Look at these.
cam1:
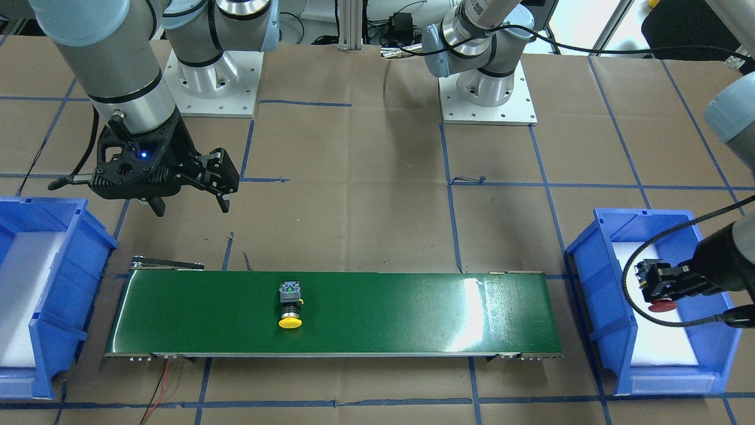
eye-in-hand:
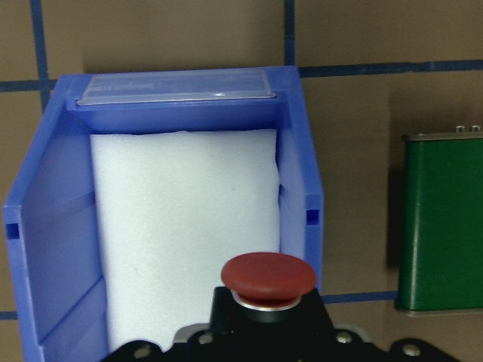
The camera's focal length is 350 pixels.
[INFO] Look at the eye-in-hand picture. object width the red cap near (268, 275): 40 mm.
